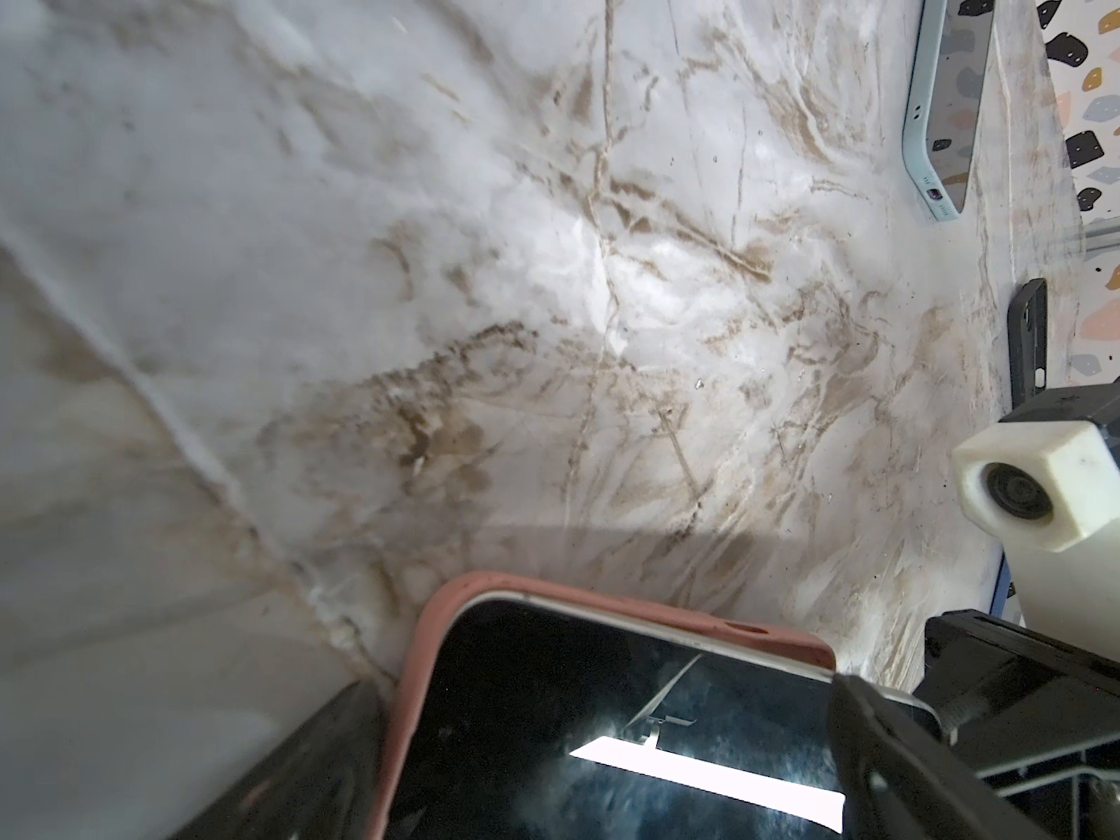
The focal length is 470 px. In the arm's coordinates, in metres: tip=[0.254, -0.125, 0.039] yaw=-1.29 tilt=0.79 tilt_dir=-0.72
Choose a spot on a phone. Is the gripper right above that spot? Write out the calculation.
Phone: pixel (941, 103)
Where the gripper would land: (565, 686)
Offset right in the image ≈ 0.244 m
Offset up in the image ≈ 0.205 m
Image right, in the arm's axes = (cos(yaw), sin(yaw)) = (cos(-1.29), sin(-1.29)) = (0.277, -0.961)
Image up, in the arm's axes = (-sin(yaw), cos(yaw)) = (0.961, 0.277)
Move = offset right · image right + offset up · image up = 0.244 · (0.277, -0.961) + 0.205 · (0.961, 0.277) = (0.265, -0.178) m
Goal = tip + move = (0.254, -0.125) + (0.265, -0.178) = (0.519, -0.303) m
Distance to move = √(0.265² + (-0.178)²) = 0.319 m
Lined up (within 0.02 m)? 0.319 ≥ 0.02, so no
